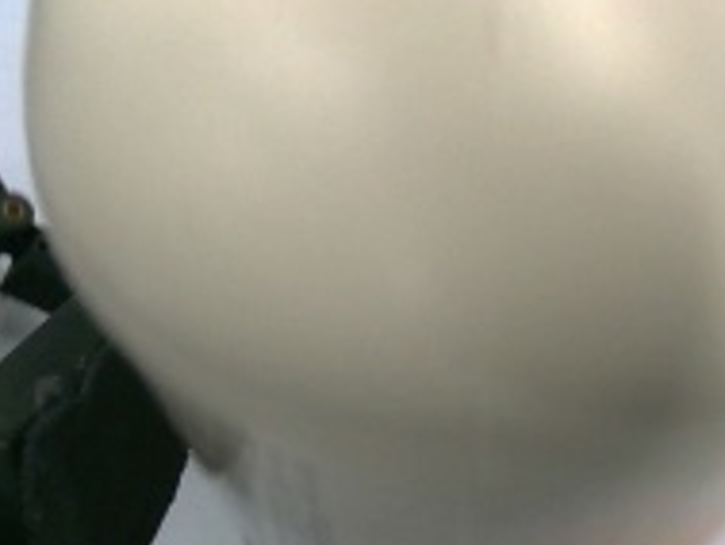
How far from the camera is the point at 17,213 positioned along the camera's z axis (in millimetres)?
209

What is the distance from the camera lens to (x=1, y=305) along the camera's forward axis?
0.250 metres

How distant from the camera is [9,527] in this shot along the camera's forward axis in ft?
0.221

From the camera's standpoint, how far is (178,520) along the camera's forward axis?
0.208m

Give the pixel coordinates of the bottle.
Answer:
(508, 189)

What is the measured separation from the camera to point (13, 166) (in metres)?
0.282
